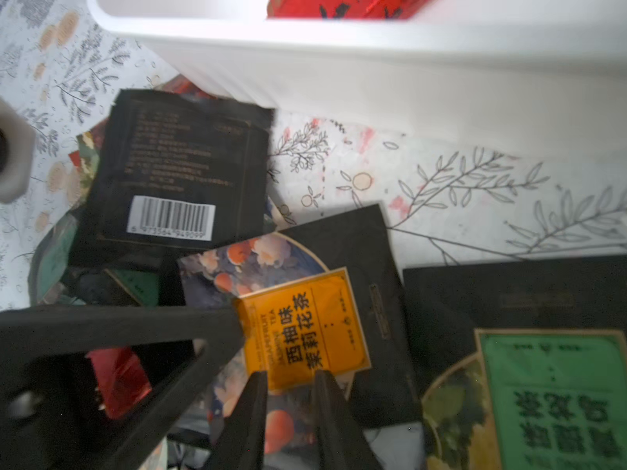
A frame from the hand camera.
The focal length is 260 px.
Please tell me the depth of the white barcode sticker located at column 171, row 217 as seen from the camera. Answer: Approximately 114 millimetres.
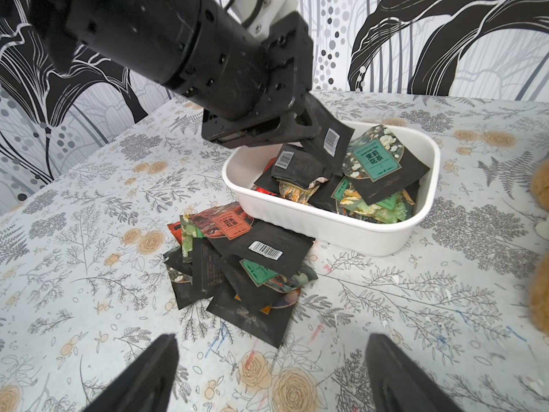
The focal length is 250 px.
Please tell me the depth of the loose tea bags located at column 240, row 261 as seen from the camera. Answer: Approximately 270 millimetres.
